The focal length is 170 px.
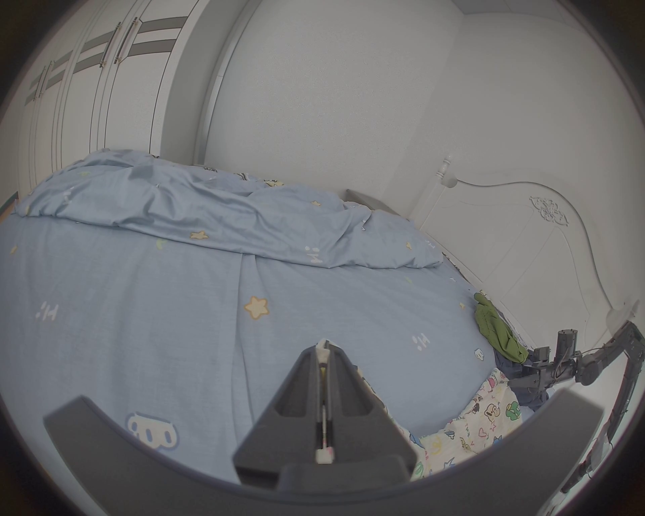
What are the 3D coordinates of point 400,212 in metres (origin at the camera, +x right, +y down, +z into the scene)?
(0.666, -0.382, 1.379)

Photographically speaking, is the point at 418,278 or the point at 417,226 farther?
the point at 417,226

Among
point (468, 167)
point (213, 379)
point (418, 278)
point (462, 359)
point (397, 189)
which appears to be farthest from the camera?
point (397, 189)

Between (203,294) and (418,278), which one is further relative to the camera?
(418,278)

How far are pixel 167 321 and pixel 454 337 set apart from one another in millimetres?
547

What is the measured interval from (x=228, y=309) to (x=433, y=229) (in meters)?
1.209

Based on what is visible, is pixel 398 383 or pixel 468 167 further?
pixel 468 167

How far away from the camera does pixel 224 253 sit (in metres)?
0.293

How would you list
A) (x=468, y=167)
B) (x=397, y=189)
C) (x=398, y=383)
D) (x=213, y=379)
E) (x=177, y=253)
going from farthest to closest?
(x=397, y=189) > (x=468, y=167) > (x=177, y=253) > (x=398, y=383) > (x=213, y=379)

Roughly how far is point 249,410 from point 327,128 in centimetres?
146.7

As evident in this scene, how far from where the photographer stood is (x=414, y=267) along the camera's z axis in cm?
57.5

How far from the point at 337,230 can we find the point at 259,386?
362mm

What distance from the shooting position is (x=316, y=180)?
1.330 meters

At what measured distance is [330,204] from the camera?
1.885ft

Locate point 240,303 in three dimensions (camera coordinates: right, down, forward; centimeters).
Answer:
(-11.4, 6.4, 22.9)

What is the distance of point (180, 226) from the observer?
276 mm

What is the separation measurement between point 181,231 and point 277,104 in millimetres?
1157

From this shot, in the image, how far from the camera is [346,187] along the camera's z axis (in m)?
1.444

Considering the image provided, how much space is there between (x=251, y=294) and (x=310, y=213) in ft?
0.892

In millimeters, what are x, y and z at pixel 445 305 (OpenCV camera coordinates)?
(373, 142, 447)

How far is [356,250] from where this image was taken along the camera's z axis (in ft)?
1.418

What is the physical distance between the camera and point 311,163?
1.233 m

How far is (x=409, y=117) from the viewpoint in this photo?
1.135 metres
